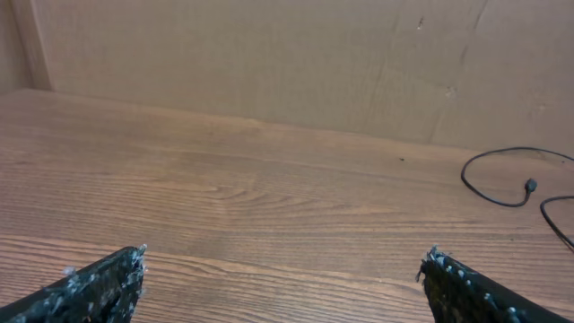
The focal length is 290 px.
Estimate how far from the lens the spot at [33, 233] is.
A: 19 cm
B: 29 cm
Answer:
B: 29 cm
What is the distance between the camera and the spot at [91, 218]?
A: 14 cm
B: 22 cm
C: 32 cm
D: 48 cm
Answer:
C: 32 cm
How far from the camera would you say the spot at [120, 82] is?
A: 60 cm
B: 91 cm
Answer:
A: 60 cm
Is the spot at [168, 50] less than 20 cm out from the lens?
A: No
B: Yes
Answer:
A: No
